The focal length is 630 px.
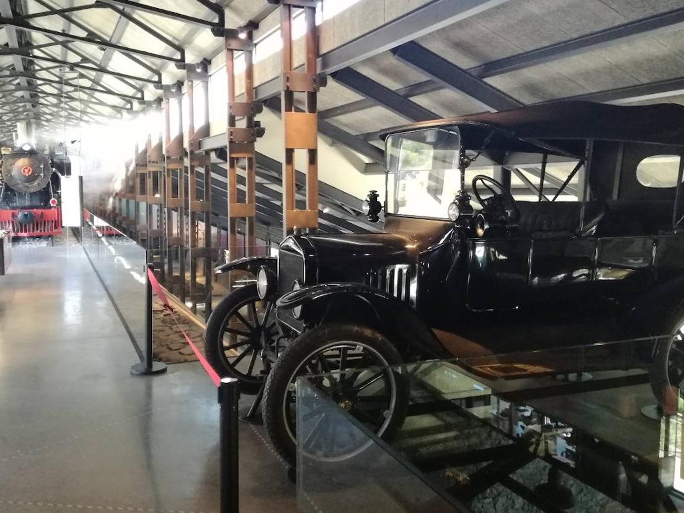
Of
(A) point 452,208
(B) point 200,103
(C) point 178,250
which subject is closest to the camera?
(A) point 452,208

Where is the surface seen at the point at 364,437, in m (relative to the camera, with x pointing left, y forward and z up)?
(-0.06, 1.63, -0.47)

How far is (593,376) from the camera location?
3.58m

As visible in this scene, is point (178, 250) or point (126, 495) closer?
point (126, 495)

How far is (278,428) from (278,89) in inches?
164

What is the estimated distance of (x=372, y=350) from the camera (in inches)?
128

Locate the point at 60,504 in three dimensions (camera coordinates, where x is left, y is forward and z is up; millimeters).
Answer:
(1304, 2900, -1145)

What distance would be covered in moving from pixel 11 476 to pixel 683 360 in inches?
145

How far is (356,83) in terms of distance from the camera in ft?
21.0

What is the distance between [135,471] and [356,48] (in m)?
3.58

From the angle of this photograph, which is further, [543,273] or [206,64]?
[206,64]

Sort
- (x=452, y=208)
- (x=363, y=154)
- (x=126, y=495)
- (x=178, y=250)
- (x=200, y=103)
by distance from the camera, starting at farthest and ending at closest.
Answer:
(x=200, y=103), (x=363, y=154), (x=178, y=250), (x=452, y=208), (x=126, y=495)

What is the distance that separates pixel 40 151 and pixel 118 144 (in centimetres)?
307

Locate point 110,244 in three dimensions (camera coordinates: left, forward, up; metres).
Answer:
(3.30, 8.95, 0.18)

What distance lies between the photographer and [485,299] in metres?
3.75

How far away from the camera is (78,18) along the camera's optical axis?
11.7m

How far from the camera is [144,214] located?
14979mm

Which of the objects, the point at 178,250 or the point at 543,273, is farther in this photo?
the point at 178,250

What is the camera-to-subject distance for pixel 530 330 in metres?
3.91

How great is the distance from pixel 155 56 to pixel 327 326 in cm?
706

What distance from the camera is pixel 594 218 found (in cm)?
390

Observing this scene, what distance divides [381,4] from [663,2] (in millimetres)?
2082

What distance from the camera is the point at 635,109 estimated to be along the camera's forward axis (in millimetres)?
3933
